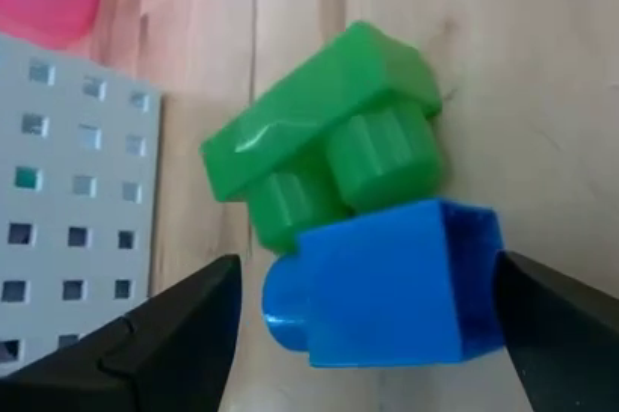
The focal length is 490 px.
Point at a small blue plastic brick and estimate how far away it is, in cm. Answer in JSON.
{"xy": [376, 301], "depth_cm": 10.3}
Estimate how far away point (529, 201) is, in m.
0.12
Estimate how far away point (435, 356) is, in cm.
9.2
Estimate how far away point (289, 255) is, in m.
0.13
